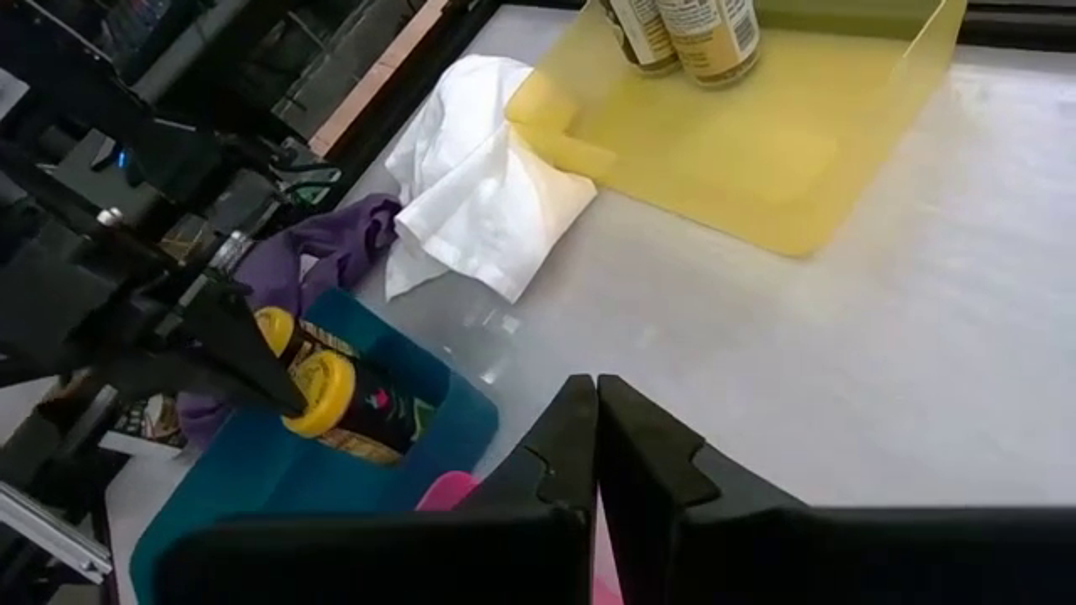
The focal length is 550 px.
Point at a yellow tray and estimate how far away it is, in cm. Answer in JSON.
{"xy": [752, 157], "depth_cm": 37.6}
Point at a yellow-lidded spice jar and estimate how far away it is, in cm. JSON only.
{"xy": [712, 26], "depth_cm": 36.6}
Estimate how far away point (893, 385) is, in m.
0.27
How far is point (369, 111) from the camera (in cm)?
68.3
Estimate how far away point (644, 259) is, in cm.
38.2
